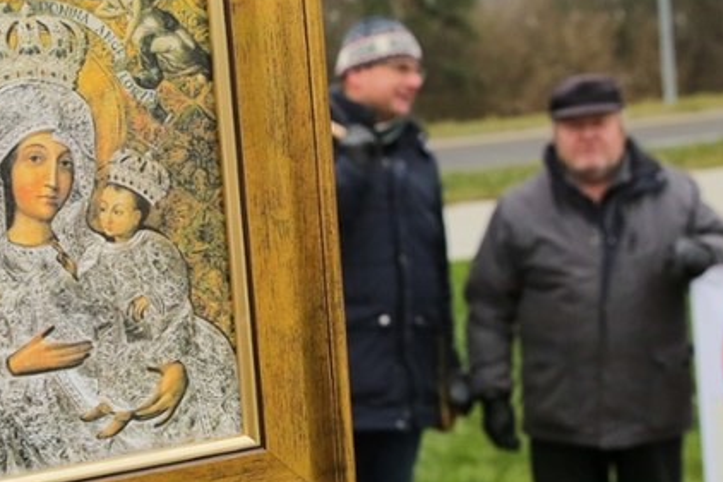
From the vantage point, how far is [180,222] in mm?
1328

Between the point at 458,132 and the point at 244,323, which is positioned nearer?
the point at 244,323

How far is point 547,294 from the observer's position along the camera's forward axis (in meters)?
3.92

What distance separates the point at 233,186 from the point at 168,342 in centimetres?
16

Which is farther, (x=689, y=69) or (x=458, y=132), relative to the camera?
(x=689, y=69)

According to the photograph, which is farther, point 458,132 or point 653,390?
point 458,132

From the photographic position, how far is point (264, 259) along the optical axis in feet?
4.40

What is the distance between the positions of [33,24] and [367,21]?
2844mm

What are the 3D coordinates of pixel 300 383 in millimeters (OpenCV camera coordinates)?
(-59, 140, 1376)

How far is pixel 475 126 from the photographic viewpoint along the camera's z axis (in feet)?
94.7

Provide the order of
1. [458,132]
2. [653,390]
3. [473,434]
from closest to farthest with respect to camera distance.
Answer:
[653,390] < [473,434] < [458,132]

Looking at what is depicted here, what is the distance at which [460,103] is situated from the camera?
102 ft

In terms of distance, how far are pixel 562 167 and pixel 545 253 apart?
252mm

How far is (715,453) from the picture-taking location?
3388mm

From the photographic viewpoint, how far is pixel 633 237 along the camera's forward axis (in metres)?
3.84

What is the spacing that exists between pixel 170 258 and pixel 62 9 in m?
0.25

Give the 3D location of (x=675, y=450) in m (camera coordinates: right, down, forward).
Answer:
(0.90, 0.60, 3.96)

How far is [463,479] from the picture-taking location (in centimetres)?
601

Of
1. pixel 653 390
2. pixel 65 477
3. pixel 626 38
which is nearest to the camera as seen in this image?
pixel 65 477

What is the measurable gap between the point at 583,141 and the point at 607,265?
1.15ft

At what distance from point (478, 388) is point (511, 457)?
2.30 m

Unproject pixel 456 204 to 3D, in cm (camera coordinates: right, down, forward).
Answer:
(104, -39, 1523)

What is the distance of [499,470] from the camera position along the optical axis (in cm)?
610
